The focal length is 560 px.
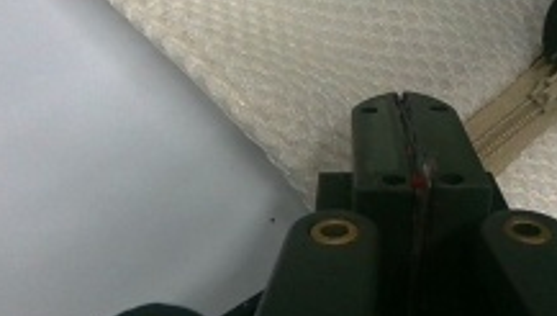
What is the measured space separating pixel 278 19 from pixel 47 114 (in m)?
0.05

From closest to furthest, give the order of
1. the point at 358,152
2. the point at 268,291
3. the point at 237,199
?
the point at 268,291 → the point at 358,152 → the point at 237,199

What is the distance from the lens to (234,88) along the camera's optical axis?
4.69 inches

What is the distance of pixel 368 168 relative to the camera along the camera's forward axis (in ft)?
0.26

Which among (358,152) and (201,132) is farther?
(201,132)

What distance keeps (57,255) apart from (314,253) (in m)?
0.06

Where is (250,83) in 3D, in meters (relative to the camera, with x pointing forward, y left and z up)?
(0.120, 0.006, 0.016)

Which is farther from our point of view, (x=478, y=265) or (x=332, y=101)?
(x=332, y=101)

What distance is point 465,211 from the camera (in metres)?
0.07

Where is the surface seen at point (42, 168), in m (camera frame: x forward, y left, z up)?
(0.116, 0.046, -0.002)

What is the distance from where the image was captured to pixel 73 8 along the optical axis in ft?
0.43

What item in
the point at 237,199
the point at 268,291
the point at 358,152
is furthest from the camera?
the point at 237,199

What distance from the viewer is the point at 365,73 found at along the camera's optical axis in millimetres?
124

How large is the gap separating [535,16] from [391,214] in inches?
3.18

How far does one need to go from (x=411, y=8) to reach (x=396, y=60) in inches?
0.59

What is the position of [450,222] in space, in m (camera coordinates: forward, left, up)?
(0.074, -0.023, -0.009)

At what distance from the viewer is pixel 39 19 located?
13.1 cm

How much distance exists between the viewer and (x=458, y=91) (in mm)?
121

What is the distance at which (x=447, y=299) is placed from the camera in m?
0.08

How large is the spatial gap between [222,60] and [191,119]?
1.5 cm

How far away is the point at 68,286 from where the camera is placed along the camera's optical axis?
106 millimetres

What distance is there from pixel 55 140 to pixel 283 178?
0.05 m

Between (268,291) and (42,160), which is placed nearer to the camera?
(268,291)
